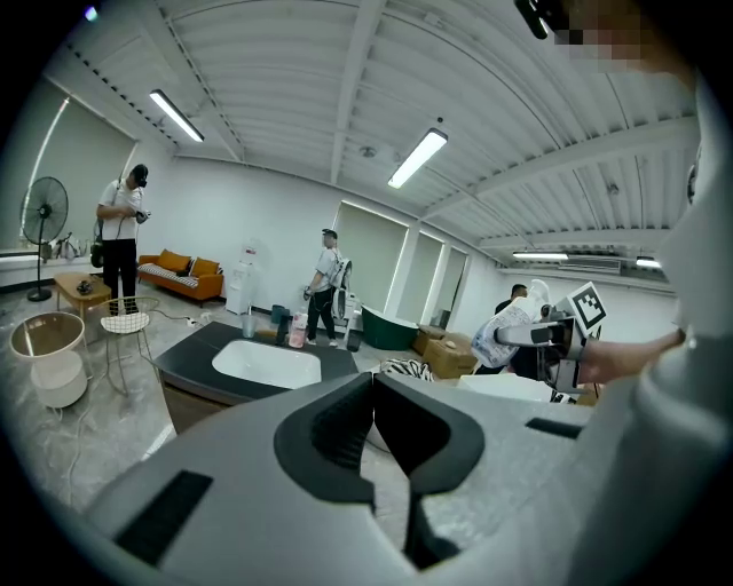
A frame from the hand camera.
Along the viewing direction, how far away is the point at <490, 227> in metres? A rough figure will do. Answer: approx. 2.9 meters
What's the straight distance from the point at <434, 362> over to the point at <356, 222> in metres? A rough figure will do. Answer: approx. 2.9 meters
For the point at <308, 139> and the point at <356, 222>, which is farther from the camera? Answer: the point at <356, 222>
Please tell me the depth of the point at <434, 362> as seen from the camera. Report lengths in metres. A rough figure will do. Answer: approx. 2.6 meters
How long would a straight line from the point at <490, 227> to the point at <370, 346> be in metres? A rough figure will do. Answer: approx. 3.3 meters
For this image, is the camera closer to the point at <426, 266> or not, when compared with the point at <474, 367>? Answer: no
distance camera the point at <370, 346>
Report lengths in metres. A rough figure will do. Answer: approx. 3.0 meters
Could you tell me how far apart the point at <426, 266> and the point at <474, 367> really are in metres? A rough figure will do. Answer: approx. 2.3 meters
